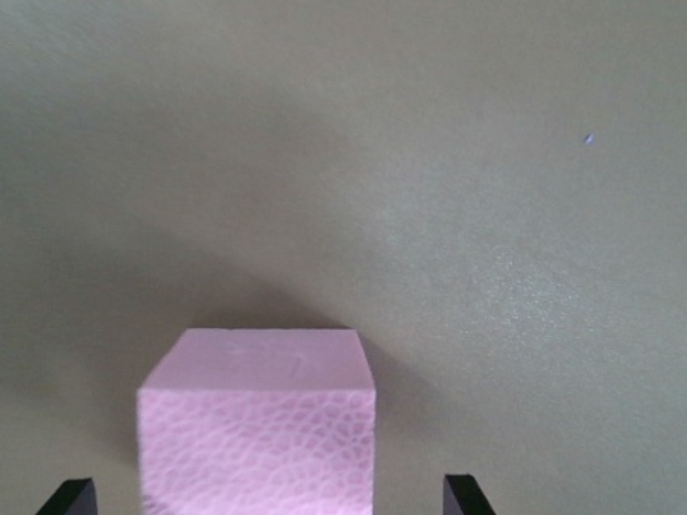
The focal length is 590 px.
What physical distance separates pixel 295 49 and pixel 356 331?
0.097m

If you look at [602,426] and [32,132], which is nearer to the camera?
[32,132]

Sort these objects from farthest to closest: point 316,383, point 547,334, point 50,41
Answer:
1. point 547,334
2. point 50,41
3. point 316,383

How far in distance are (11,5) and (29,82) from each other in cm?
2.5

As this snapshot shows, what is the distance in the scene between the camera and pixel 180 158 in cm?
19.4

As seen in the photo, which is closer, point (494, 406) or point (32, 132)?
point (32, 132)

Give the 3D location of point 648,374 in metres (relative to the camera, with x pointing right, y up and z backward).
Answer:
(0.109, -0.042, -0.215)

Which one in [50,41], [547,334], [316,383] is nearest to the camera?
[316,383]

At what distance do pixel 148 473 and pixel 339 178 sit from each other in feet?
0.356

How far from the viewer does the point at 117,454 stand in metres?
0.205

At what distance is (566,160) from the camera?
203 mm

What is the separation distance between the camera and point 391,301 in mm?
205

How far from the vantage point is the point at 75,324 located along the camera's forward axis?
0.198m

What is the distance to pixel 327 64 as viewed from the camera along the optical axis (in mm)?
194

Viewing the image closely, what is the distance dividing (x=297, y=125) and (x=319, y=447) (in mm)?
104

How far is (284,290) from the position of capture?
202 millimetres

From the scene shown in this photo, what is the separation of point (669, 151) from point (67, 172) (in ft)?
0.667

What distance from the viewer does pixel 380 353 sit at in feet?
0.679

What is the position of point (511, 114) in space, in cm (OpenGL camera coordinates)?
(5.6, 4.7, -20.0)

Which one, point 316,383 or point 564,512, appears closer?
point 316,383

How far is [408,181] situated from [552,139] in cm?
5.0

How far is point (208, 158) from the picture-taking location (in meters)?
0.195

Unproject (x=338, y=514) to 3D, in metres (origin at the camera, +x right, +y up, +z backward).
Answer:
(-0.001, -0.066, -0.148)
